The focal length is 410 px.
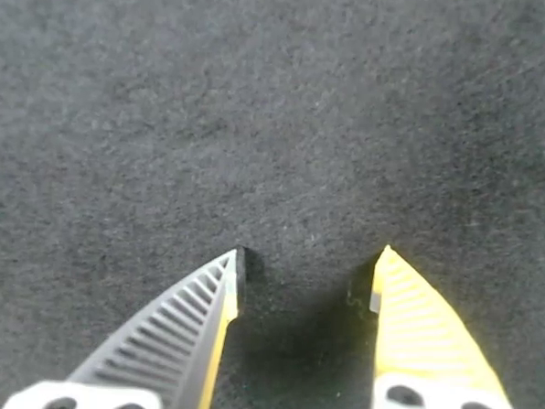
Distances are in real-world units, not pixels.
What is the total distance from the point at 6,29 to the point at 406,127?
100 mm

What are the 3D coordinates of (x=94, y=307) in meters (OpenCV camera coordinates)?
(-0.053, 0.031, 0.123)

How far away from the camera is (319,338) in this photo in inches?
4.97

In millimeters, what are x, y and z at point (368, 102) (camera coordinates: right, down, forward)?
(24, -25, 103)

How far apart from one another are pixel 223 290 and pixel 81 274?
4.6cm

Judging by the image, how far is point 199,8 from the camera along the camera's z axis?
0.322ft

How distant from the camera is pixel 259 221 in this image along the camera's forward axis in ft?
0.38

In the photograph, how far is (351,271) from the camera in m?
0.12

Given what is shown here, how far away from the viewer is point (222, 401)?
135mm

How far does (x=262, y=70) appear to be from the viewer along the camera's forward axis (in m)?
0.10

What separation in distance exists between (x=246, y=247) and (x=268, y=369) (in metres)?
0.04

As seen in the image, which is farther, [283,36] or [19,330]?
[19,330]

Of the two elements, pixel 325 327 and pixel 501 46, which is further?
pixel 325 327

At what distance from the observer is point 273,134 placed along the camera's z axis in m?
0.11

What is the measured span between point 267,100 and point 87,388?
0.07 meters

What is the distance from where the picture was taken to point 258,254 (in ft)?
0.39

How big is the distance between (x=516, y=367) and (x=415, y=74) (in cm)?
9.8

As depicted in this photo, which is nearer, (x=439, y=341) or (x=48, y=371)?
(x=439, y=341)

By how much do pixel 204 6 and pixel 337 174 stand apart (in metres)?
0.05

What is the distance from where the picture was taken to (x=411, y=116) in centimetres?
10.4

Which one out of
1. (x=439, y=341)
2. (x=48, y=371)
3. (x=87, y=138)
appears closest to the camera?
(x=439, y=341)

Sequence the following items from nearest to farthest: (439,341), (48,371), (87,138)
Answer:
(439,341)
(87,138)
(48,371)

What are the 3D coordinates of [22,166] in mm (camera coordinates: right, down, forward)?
(-66, -10, 109)
